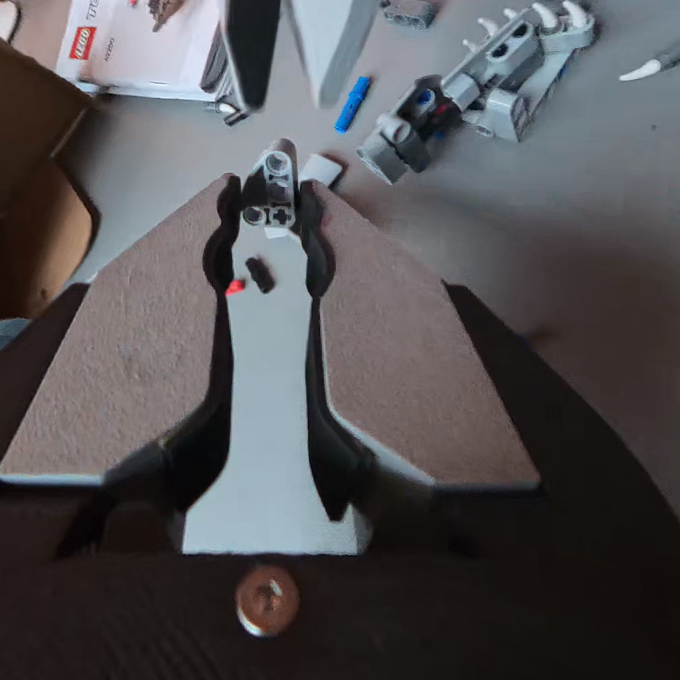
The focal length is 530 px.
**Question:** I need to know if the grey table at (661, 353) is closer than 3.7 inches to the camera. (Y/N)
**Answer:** N.

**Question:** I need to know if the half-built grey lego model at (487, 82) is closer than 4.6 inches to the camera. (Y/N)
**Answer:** N.

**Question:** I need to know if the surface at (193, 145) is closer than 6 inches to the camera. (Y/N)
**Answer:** N.

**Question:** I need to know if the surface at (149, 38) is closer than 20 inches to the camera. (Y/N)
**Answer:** Y.

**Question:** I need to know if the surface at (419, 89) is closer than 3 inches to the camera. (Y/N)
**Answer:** N.

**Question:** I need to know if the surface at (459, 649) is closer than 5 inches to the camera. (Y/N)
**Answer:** Y.

